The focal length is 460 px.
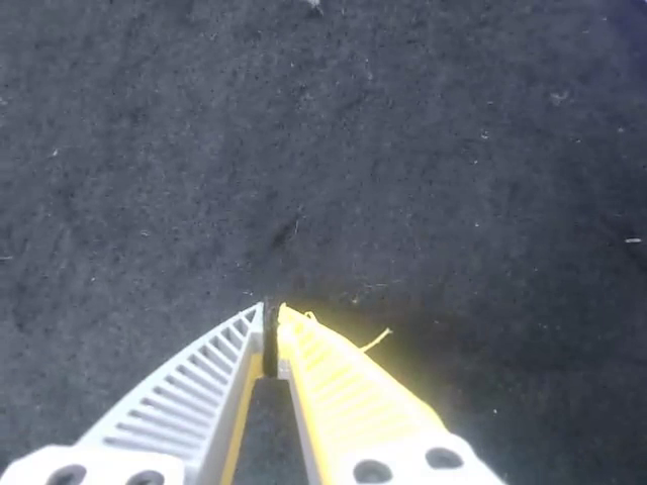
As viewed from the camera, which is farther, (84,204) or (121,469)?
(84,204)

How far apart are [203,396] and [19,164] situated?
104 millimetres

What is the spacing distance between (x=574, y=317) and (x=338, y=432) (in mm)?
83

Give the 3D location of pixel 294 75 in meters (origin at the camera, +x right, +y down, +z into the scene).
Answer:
(-0.005, -0.050, 0.142)

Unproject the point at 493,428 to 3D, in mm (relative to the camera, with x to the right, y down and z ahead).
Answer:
(50, 53, 127)

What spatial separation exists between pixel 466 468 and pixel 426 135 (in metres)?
0.093

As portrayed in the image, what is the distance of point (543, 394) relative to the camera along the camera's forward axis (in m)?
0.127

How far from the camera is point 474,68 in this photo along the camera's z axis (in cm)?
13.7

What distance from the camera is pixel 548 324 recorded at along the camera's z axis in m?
0.129

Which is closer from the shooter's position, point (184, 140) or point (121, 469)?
point (121, 469)

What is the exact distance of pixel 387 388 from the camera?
91mm

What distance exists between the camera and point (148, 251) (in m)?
0.138

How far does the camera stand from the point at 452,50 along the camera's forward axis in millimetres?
139

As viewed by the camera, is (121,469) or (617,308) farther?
(617,308)

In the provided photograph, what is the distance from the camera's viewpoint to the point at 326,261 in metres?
0.135

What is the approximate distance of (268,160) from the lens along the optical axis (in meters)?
0.139

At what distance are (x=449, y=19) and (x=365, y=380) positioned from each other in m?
0.110

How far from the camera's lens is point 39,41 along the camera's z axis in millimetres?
150

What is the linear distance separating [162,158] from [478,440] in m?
0.123

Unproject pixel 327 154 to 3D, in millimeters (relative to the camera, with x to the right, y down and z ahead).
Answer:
(4, -25, 138)

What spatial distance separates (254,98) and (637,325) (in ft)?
0.420
